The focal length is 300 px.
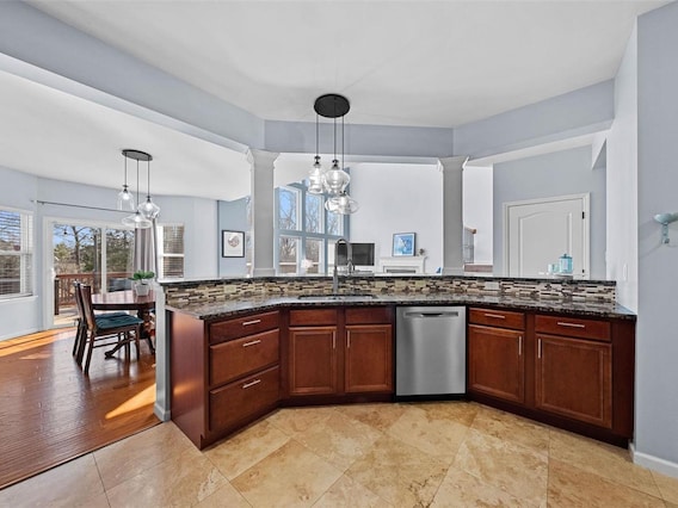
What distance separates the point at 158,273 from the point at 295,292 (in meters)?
4.70

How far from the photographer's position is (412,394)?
2465 mm

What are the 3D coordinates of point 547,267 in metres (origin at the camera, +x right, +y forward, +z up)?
(2.59, 3.71, -0.17)

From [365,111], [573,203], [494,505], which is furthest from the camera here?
[573,203]

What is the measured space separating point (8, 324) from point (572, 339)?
681cm

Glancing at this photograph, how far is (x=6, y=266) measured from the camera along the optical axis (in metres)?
4.55

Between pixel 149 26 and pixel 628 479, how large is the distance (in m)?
3.73

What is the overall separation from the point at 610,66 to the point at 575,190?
1.75m

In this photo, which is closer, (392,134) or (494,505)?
(494,505)

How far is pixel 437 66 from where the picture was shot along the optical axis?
2179 mm

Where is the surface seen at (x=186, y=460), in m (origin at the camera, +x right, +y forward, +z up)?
(-0.90, 1.82, -1.23)

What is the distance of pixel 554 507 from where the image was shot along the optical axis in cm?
143

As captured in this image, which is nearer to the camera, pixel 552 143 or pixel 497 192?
pixel 552 143

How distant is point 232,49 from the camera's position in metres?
2.03

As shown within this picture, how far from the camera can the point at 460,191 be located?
3086 mm

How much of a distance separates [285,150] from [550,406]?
303 cm

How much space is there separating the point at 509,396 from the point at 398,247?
5077 millimetres

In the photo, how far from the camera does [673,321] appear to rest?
5.39 ft

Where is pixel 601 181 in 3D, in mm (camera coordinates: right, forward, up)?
(2981, 3389, 822)

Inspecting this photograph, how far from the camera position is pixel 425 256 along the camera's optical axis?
6.79m

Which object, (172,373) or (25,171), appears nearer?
(172,373)

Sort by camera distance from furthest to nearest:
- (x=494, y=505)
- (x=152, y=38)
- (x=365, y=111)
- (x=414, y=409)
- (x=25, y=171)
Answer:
(x=25, y=171) > (x=365, y=111) > (x=414, y=409) > (x=152, y=38) > (x=494, y=505)

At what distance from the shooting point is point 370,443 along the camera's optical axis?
1953 mm
